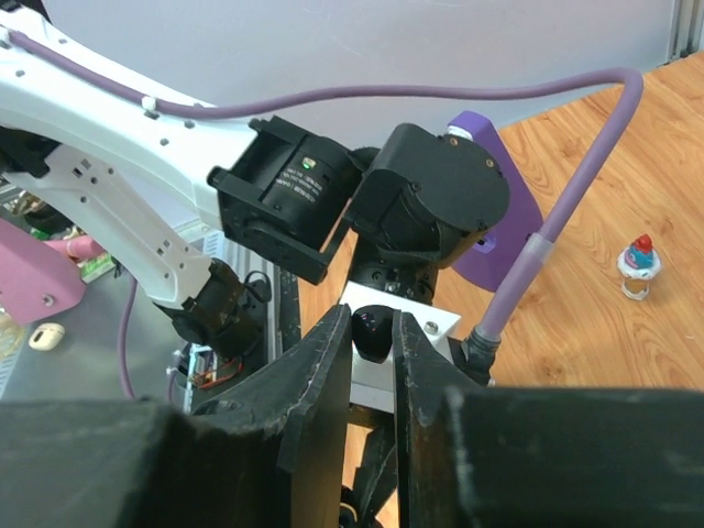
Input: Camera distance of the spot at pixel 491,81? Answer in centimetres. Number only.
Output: 74.7
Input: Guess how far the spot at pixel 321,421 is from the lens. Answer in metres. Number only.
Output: 0.083
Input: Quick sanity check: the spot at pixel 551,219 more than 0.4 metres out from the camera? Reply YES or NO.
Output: NO.
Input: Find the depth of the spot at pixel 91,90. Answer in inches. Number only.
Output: 11.5
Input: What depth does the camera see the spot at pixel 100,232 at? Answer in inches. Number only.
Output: 17.4
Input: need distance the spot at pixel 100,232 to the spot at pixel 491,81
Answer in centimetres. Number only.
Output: 60.7
